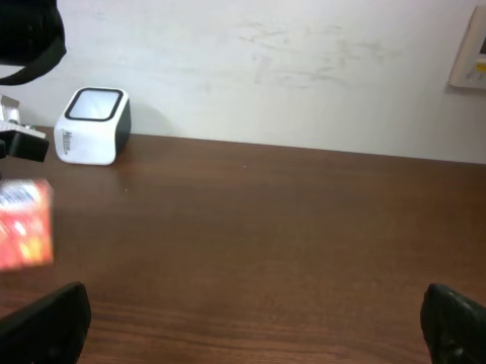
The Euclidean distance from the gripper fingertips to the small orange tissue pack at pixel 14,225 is 29.6 centimeters.
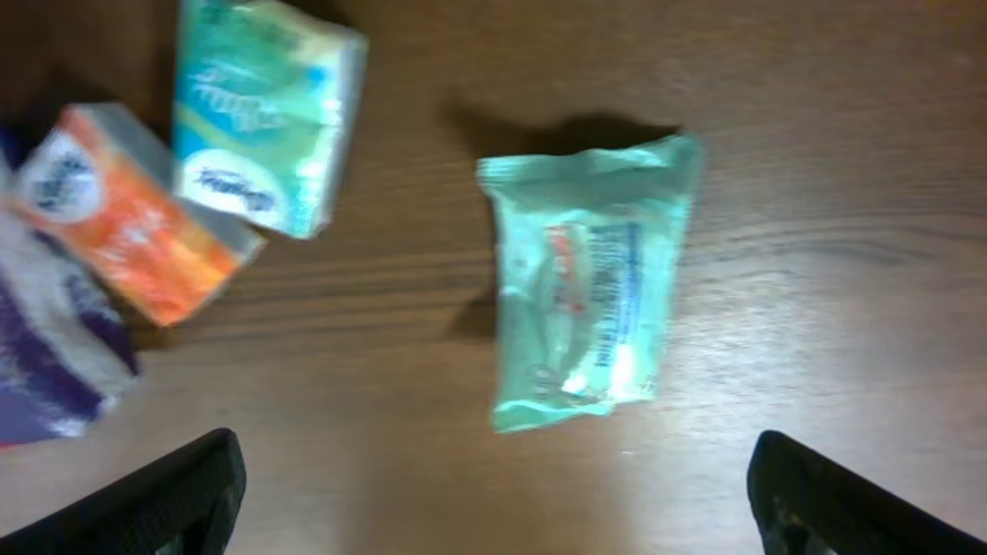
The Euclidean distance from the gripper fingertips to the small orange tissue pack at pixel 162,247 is 16.3 centimeters.
